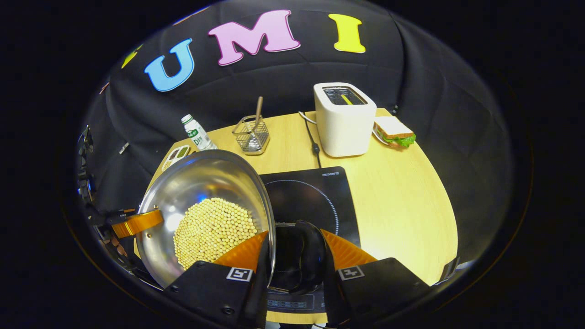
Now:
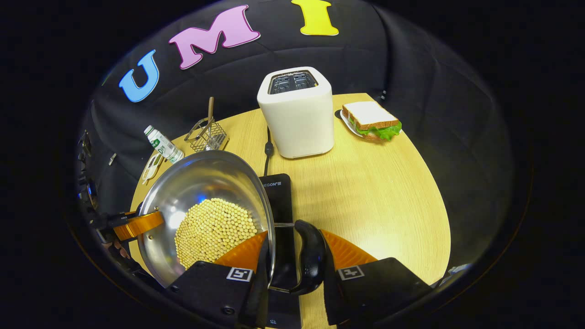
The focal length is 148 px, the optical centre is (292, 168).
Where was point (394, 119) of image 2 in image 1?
[410, 131]
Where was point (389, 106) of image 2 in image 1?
[400, 119]
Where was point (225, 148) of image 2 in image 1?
[266, 145]
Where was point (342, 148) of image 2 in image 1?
[372, 152]
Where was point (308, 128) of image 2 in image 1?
[356, 134]
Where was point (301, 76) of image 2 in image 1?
[344, 91]
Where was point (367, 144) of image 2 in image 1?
[390, 150]
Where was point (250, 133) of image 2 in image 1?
[290, 134]
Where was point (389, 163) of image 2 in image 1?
[406, 165]
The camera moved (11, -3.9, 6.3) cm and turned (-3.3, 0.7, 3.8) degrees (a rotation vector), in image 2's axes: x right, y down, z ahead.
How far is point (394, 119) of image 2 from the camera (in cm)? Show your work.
Same point in image 1: (410, 131)
Lens distortion: too large to triangulate
Estimated depth ≈ 26.0 cm
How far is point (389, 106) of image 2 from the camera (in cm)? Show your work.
Same point in image 1: (400, 119)
Lens distortion: too large to triangulate
Estimated depth ≈ 63.3 cm
